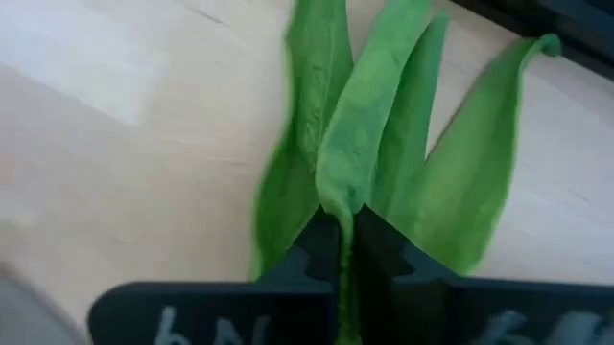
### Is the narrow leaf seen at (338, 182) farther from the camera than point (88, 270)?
No.

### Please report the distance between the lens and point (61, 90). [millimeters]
118 mm.

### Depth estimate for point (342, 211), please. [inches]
3.7 in.

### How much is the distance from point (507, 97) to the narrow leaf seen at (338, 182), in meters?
0.073 m.

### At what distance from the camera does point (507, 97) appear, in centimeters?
11.4 cm.

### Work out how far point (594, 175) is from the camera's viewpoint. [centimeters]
11.3 cm.

